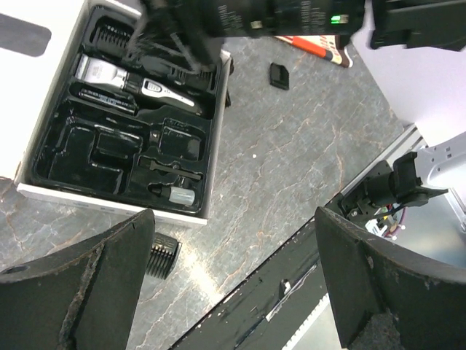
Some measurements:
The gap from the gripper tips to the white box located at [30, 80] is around 30 cm.
